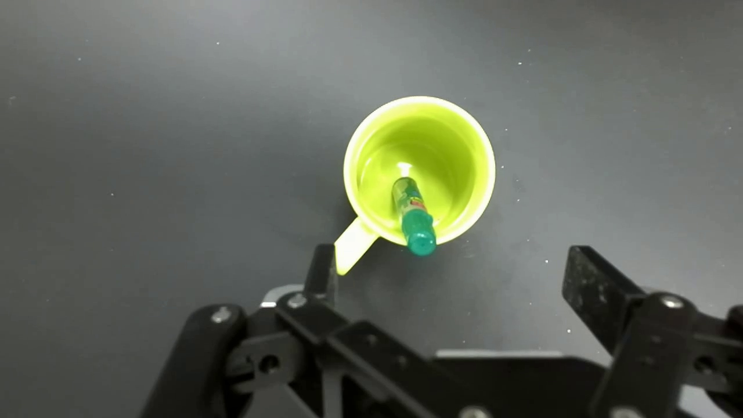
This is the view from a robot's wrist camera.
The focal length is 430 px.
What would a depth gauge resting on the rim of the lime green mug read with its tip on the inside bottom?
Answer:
~3.7 inches.
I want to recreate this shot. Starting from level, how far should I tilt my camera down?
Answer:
~87 degrees.
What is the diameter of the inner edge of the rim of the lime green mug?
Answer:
~3.0 inches.
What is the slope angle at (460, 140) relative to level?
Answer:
~88 degrees.
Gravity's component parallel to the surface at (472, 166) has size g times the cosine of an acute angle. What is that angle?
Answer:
~2 degrees.
